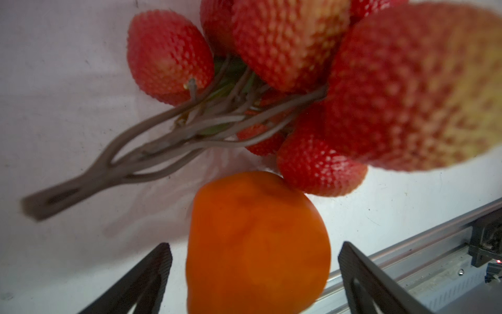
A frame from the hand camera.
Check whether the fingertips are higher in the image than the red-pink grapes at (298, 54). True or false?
false
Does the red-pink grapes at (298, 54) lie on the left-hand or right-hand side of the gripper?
right
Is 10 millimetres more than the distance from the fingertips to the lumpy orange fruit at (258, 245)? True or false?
false
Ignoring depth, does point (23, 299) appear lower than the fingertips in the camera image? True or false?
true
